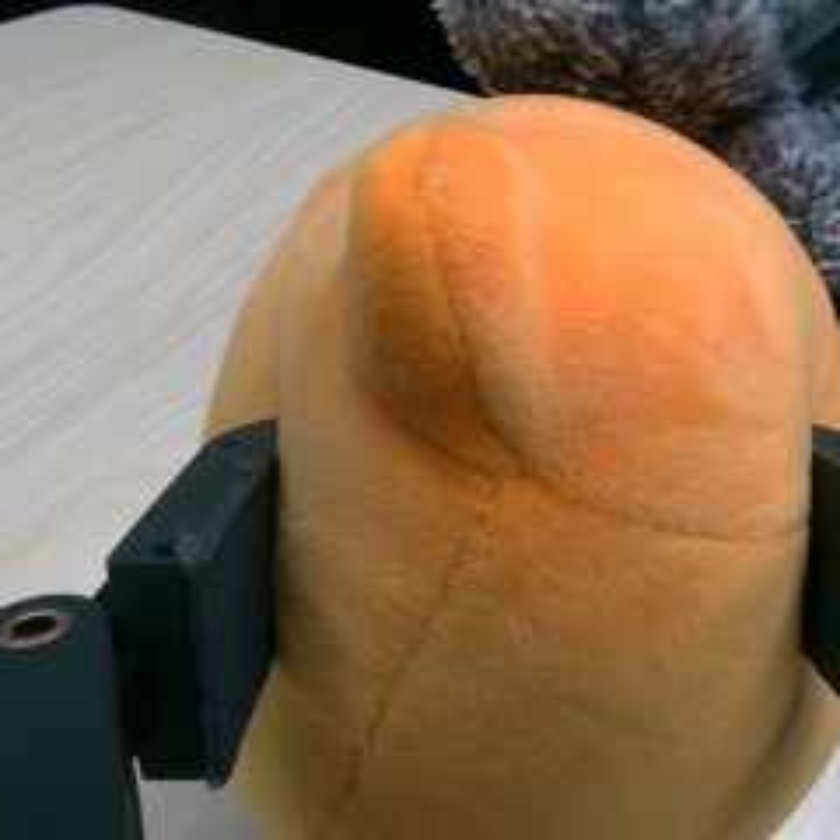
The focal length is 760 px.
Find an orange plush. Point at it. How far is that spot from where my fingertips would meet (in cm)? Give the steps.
Where the fingertips would meet: at (530, 464), depth: about 11.2 cm
Orange plush: at (537, 351), depth: about 7.0 cm
Forward = object depth - fingertip depth = 7.0 - 11.2 = -4.2 cm
Right of the fingertips: about -0.3 cm
Down from the fingertips: about -1.3 cm
Straight-line distance = sqrt(forward^2 + right^2 + down^2) = sqrt((-4.2)^2 + (-0.3)^2 + (-1.3)^2) = 4.4 cm
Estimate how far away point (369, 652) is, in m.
0.076
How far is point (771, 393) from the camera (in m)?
0.075
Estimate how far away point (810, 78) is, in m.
0.129
